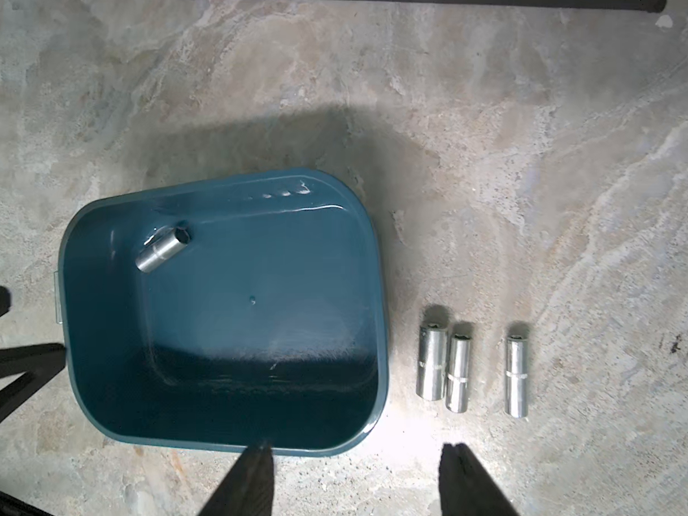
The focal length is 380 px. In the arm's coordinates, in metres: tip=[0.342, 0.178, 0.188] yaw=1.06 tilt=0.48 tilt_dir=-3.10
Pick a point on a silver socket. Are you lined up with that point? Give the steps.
Silver socket: at (432, 335)
Going straight down, the gripper lands at: (419, 309)
Error right in the picture ≈ 0.010 m
Error up in the picture ≈ -0.012 m
Picture right, in the arm's axes = (cos(yaw), sin(yaw)) = (cos(1.06), sin(1.06)) = (0.489, 0.872)
Picture up, in the arm's axes = (-sin(yaw), cos(yaw)) = (-0.872, 0.489)
Move = error right × picture right + error up × picture up = 0.010 × (0.489, 0.872) + (-0.012) × (-0.872, 0.489) = (0.015, 0.003) m
New position = tip + move = (0.342, 0.178) + (0.015, 0.003) = (0.357, 0.181) m
Length of the move = √(0.015² + 0.003²) = 0.015 m
Lined up (within 0.02 m)? 0.015 < 0.02, so yes
